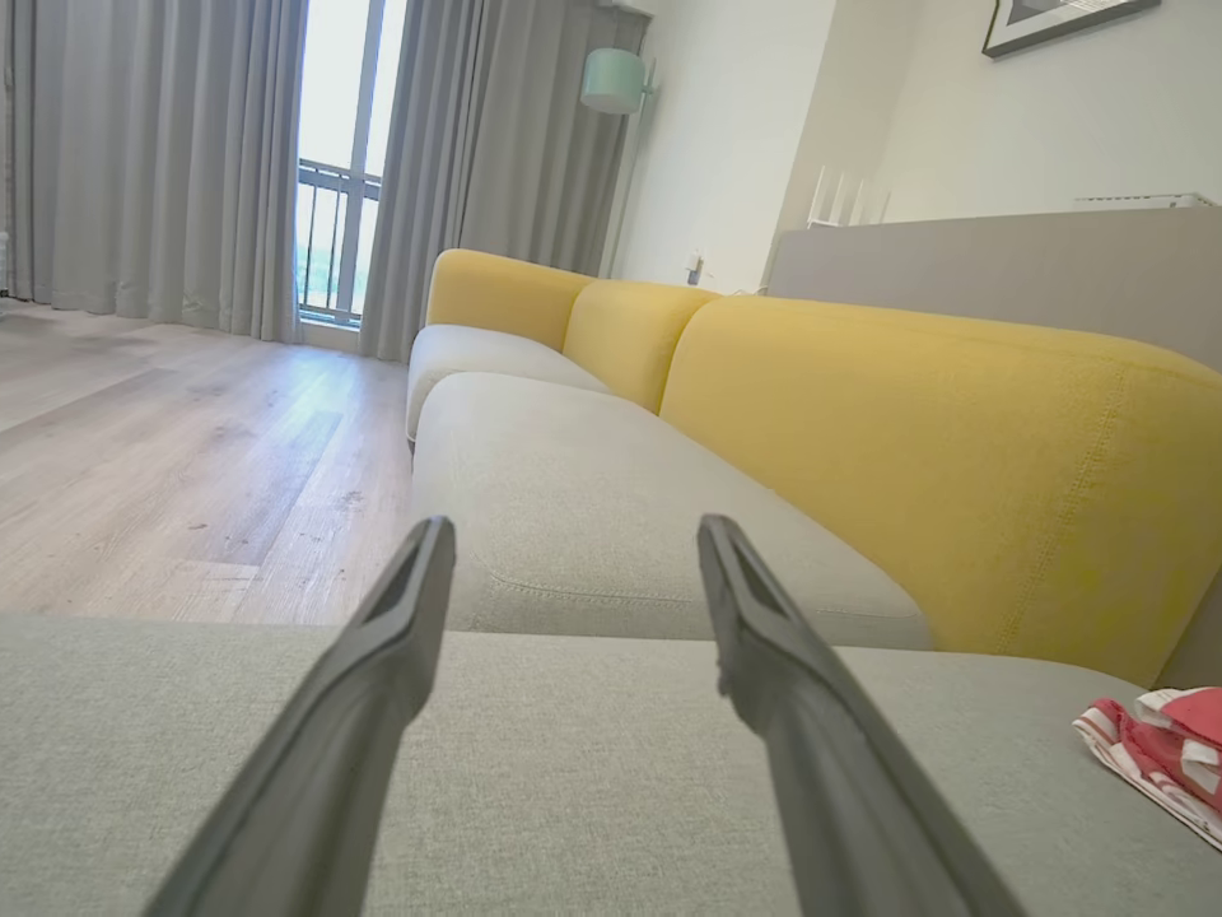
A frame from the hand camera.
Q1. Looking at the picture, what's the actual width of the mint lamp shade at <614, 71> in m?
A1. 0.29 m.

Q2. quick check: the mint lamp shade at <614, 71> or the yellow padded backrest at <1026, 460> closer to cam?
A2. The yellow padded backrest.

